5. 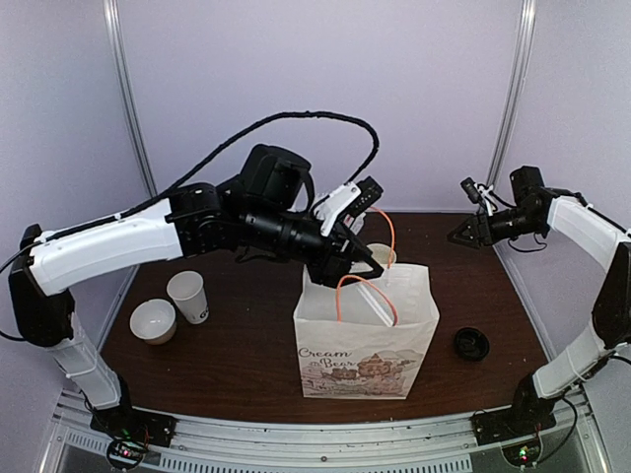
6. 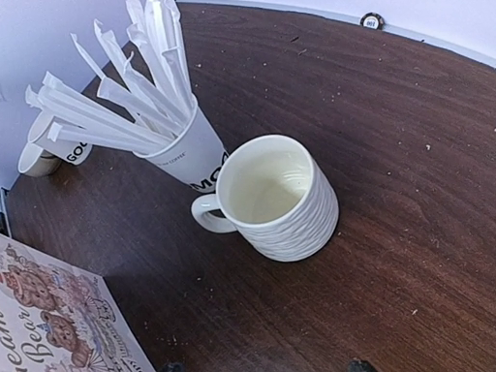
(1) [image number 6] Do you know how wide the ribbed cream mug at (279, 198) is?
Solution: About 123 millimeters
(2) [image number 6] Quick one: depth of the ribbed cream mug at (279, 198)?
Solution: About 347 millimeters
